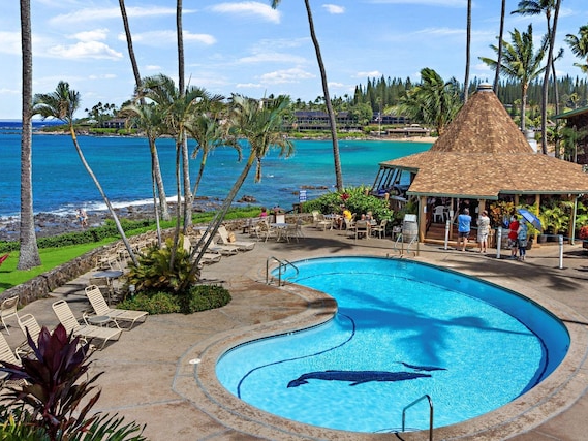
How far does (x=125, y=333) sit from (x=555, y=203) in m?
18.1

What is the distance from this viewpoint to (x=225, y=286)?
1586 centimetres

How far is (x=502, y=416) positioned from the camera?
8449mm

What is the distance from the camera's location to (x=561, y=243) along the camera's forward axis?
17.4 meters

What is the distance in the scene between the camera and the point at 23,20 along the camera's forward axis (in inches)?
700

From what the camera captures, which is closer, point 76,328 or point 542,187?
point 76,328

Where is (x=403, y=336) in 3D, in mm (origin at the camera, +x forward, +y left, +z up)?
(13466, -2868, -3028)

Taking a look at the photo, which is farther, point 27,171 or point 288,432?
point 27,171

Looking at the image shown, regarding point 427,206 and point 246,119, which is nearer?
point 246,119

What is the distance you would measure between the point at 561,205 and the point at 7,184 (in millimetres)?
72745

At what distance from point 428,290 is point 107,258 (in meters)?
10.5

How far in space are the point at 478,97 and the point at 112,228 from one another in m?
19.5

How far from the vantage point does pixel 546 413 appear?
8491mm

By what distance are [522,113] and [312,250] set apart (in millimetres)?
29892

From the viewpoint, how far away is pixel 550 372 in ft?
36.9

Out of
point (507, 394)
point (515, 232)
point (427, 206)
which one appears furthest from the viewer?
point (427, 206)

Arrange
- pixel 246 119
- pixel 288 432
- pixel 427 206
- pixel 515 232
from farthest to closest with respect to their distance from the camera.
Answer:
pixel 427 206 > pixel 515 232 > pixel 246 119 > pixel 288 432

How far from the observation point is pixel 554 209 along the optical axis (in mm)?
21476

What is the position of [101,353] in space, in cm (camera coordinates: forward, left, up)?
(1097, 403, -280)

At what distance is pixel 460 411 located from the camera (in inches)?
386

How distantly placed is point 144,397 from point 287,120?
26.0ft

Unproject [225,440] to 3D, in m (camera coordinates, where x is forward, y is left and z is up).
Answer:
(7.80, 1.02, -3.30)

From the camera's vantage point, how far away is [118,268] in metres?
17.7
